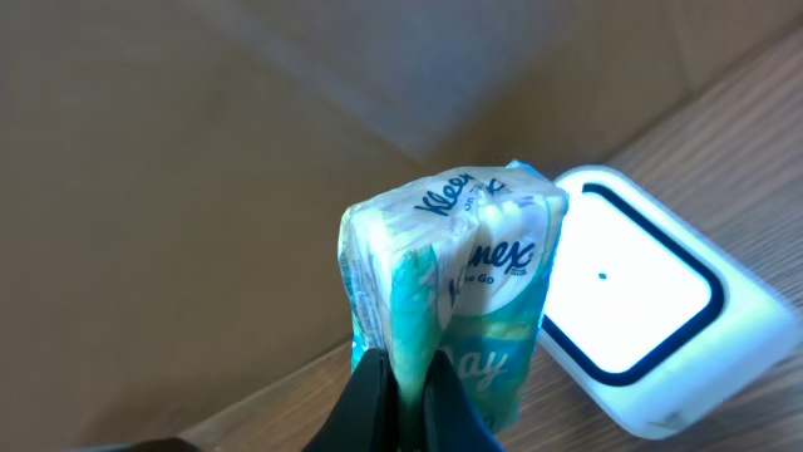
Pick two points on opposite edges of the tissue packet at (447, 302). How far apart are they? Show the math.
Real span ≈ 4.6 cm
Edge pixels: (352, 315), (546, 289)
Span in the image = √((546 − 352)² + (315 − 289)²) = 196 px
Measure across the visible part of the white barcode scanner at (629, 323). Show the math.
Real span ≈ 8.8 cm
Edge pixels: (581, 386), (698, 234)
Span in the image = √((698 − 581)² + (386 − 234)²) = 192 px
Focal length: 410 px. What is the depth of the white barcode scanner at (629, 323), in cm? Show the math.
Distance from the camera = focal length × real span ÷ span in the image = 410 × 8.8 ÷ 192 = 18.8 cm
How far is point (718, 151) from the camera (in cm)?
24.1
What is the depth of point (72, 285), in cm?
24.7
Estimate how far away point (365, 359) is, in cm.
8.5
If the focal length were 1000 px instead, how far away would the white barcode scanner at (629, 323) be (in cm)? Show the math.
Distance from the camera = focal length × real span ÷ span in the image = 1000 × 8.8 ÷ 192 = 45.8 cm
